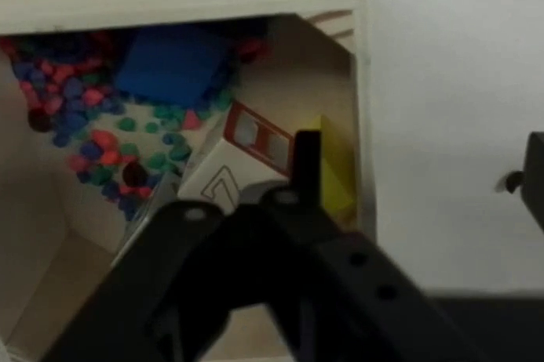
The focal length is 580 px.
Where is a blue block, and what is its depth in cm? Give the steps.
Location: (177, 56)
Edges: (130, 46), (211, 80)
Apparent span = √((211 − 130)² + (80 − 46)²) = 88 px
Real span ≈ 2.9 cm
Distance from the camera = focal length × real span ÷ apparent span = 580 × 2.9 ÷ 88 = 19.1 cm
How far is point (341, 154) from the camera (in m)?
0.210
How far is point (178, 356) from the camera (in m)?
0.096
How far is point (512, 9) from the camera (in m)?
0.211
